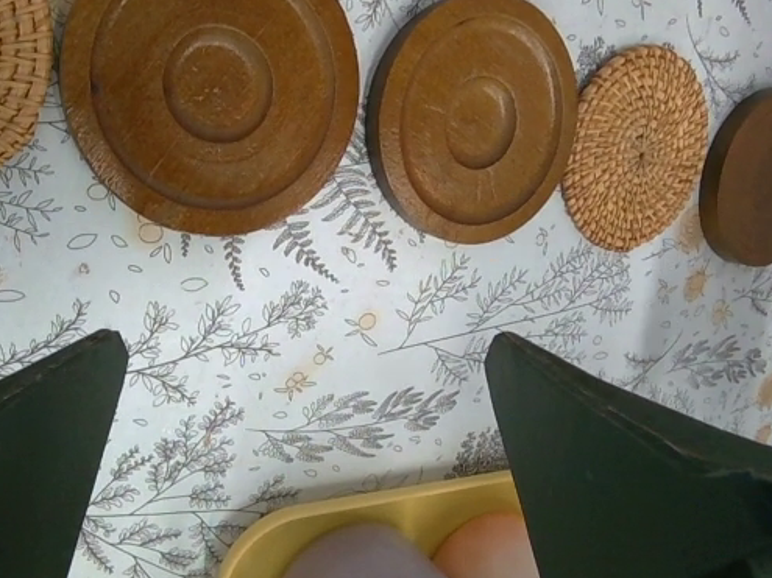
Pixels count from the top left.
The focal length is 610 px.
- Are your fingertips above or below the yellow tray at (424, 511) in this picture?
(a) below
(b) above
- b
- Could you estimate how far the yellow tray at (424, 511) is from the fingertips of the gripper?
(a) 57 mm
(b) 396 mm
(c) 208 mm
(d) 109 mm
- c
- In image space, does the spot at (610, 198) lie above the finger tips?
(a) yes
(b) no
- a
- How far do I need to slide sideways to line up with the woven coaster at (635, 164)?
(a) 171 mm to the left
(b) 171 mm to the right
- b
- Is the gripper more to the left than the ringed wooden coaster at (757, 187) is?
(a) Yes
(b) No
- a
